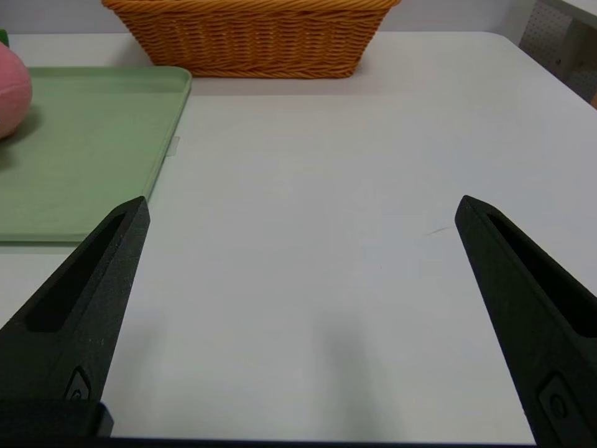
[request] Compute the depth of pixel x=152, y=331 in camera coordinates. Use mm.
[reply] 208 millimetres
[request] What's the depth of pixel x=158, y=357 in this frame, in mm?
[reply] 197 millimetres
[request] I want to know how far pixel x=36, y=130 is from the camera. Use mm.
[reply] 348 millimetres
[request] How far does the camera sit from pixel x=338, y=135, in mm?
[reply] 363 millimetres
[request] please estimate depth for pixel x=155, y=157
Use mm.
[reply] 324 millimetres
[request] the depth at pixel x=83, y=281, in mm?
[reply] 83 millimetres
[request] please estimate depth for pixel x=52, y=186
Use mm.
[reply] 291 millimetres
